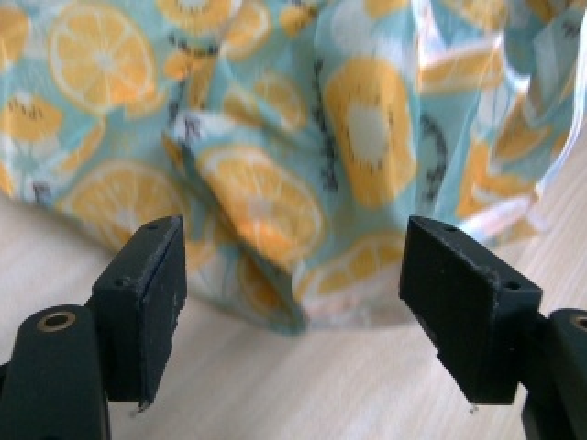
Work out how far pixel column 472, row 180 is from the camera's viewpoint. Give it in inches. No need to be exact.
7 inches
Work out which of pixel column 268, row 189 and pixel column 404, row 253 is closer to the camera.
pixel column 404, row 253
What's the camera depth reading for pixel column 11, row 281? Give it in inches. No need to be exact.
6 inches
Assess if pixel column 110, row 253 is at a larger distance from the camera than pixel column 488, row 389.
yes
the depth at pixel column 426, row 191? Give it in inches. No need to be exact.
6 inches
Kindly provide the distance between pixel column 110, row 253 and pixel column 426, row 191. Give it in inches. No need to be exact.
5 inches
